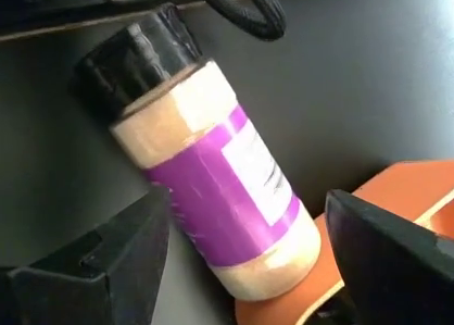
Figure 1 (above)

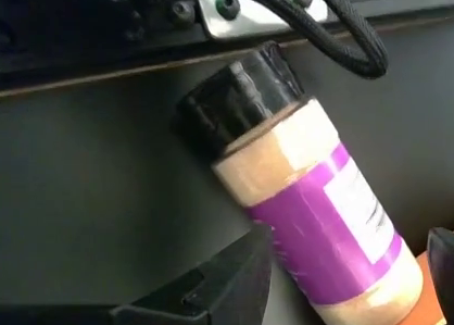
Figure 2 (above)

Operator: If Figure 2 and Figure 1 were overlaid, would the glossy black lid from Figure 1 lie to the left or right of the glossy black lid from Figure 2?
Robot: left
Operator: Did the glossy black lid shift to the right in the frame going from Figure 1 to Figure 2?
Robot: yes
